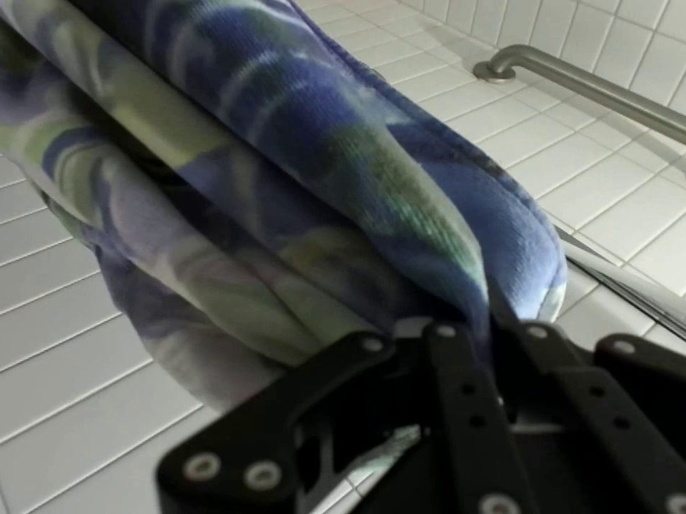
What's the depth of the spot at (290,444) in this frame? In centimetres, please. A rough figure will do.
About 9 cm from the camera.
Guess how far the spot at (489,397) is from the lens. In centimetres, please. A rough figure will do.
9 cm, roughly.
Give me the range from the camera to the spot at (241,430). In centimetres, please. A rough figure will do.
The spot at (241,430) sits about 9 cm away.
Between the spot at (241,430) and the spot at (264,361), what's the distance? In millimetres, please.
My estimate is 62 mm.
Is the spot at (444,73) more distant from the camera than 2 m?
no
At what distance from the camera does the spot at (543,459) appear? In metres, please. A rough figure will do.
About 0.09 m from the camera.
